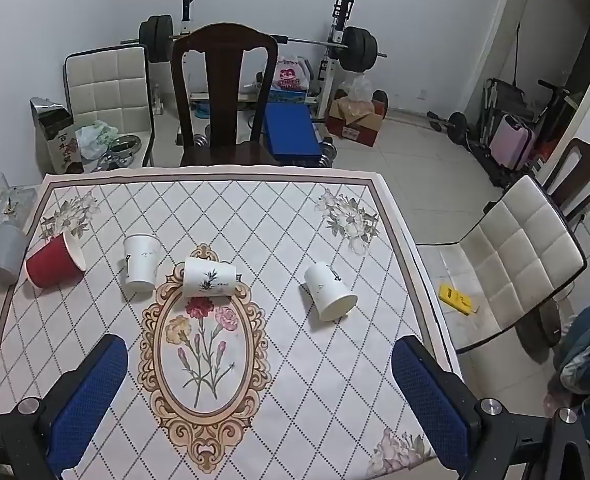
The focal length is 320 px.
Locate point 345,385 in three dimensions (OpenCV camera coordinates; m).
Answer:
(0.090, 0.246, 0.500)

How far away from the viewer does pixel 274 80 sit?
1945mm

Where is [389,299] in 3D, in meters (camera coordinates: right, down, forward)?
(0.195, 0.119, 0.626)

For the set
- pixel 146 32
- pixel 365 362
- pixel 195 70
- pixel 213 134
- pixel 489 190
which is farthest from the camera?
pixel 489 190

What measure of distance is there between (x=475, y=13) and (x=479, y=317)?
2.609 m

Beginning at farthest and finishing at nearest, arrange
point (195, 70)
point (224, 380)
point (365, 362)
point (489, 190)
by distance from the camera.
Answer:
point (489, 190) → point (195, 70) → point (365, 362) → point (224, 380)

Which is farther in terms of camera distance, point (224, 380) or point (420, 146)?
point (420, 146)

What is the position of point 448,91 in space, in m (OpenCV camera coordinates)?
(1.528, -1.427, 2.605)

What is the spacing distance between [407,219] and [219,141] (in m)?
1.206

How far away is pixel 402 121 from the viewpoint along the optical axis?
276.0cm

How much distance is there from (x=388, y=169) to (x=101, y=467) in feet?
7.455

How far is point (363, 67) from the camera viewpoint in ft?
6.227

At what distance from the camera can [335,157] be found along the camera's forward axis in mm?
2147

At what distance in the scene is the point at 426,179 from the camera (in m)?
2.229

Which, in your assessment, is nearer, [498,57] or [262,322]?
[262,322]

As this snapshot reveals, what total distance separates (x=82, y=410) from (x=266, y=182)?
0.727m

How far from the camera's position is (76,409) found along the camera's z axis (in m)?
0.066

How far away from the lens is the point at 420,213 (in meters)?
1.958

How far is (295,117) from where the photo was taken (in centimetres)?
190.4

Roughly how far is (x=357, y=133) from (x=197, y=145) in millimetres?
1341

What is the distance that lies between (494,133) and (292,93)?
6.386 ft

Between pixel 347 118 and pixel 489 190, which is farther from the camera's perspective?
pixel 489 190

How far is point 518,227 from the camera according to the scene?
934 millimetres
